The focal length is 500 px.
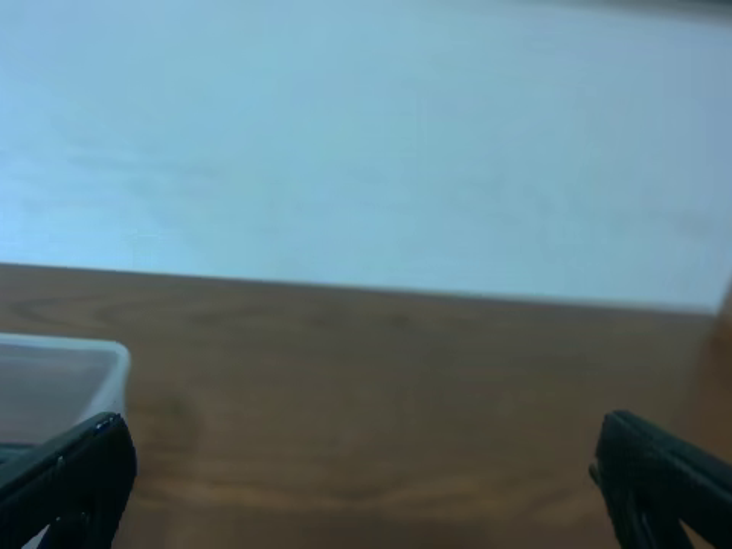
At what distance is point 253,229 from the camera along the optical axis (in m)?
0.612

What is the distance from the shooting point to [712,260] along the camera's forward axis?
2.166 ft

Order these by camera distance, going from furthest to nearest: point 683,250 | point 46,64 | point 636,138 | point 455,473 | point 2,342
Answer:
point 683,250 > point 636,138 > point 46,64 > point 455,473 > point 2,342

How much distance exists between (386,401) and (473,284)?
259 mm

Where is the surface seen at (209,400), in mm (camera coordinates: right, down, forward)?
(-138, 111, 434)

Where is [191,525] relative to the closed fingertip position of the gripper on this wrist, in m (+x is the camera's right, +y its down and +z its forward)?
(-0.114, 0.132, 0.229)

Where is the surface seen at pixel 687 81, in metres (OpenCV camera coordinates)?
(0.363, -0.218, 0.561)

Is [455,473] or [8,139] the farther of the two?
[8,139]

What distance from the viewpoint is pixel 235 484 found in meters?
0.357

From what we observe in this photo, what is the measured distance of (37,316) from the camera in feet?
1.702

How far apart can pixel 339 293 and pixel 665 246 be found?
43.0 centimetres

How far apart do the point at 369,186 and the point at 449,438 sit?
0.306 metres

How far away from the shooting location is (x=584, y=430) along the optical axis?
0.450 m

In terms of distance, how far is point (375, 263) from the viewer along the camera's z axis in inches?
25.17

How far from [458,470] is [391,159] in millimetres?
350

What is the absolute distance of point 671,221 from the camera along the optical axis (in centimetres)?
63.5

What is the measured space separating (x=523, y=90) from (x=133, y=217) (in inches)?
19.07

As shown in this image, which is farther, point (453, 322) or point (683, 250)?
point (683, 250)

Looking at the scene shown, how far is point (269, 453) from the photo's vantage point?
0.387 m

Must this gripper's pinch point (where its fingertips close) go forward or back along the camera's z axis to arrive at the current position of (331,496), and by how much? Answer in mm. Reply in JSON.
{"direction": "forward", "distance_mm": 263}

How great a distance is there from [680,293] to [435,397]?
0.431 m

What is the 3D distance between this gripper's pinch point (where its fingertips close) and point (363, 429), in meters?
0.343

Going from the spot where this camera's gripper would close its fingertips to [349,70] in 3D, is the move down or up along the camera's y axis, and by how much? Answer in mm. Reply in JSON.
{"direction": "up", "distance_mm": 257}

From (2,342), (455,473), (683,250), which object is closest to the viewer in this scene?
(2,342)

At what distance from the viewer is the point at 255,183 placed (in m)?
0.586

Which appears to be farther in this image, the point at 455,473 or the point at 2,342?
the point at 455,473

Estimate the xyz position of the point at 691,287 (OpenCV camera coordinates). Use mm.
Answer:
(443, 18, 677)
